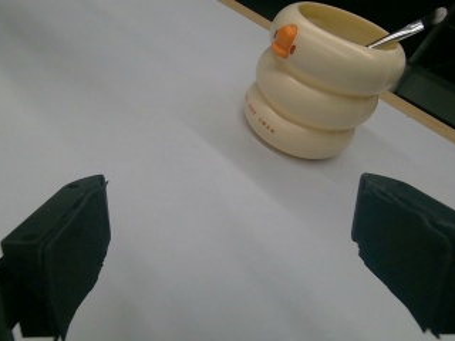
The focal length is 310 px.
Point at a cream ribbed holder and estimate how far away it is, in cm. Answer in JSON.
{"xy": [324, 76], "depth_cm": 20.9}
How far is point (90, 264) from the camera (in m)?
0.081
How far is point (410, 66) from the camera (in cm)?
143.4
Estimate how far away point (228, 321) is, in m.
0.160
